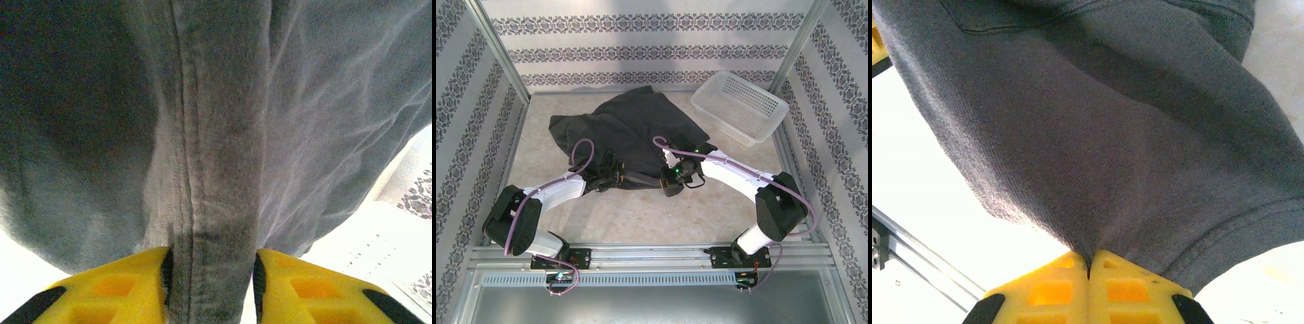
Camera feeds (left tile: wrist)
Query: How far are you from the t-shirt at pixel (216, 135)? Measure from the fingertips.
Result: 4.7 centimetres.
